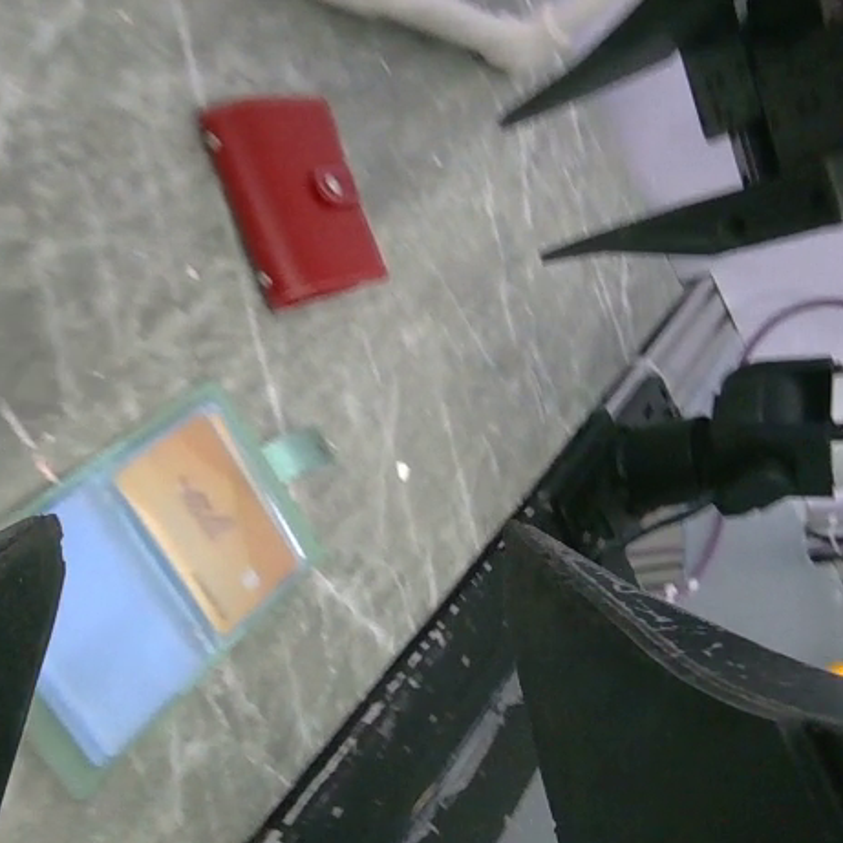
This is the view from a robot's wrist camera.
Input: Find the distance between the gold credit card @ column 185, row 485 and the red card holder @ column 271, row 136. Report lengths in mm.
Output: 184
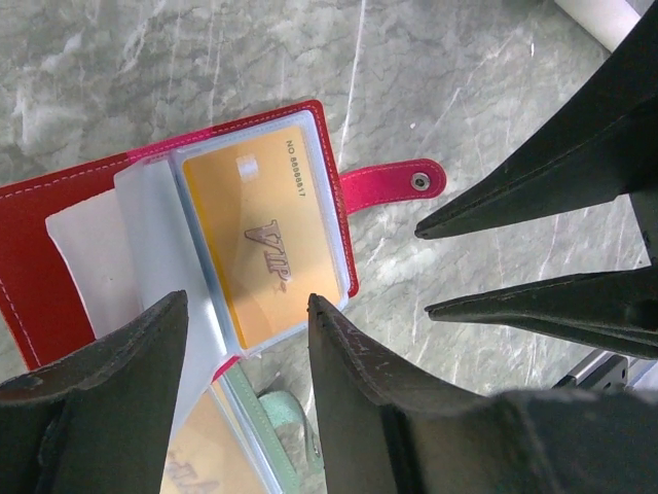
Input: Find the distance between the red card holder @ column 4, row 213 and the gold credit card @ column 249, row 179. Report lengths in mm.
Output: 89
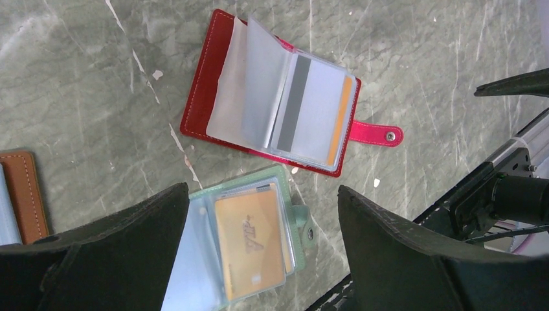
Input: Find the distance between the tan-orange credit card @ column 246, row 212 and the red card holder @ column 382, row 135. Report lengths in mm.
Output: 156
